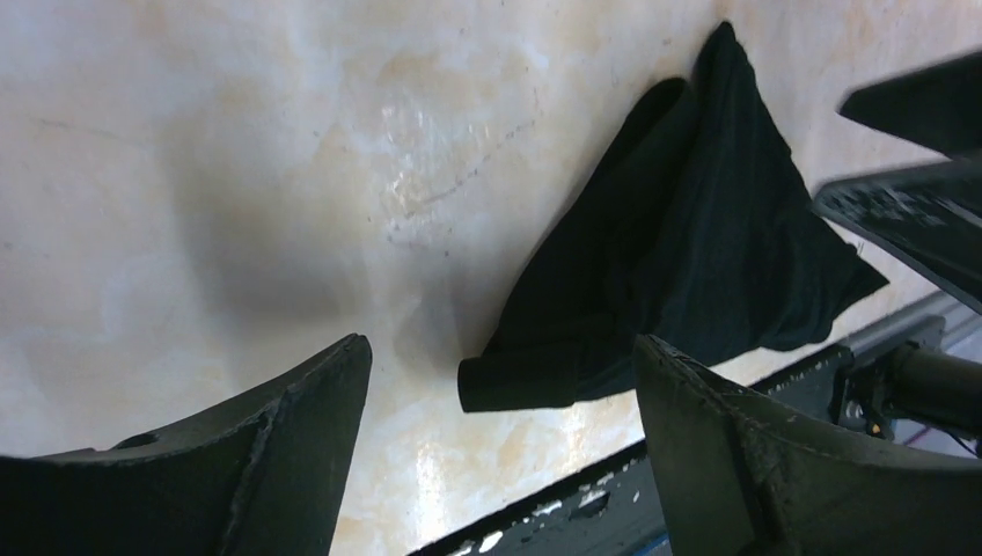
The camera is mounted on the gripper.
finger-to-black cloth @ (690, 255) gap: 104 mm
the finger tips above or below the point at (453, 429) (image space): above
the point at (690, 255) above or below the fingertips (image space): above
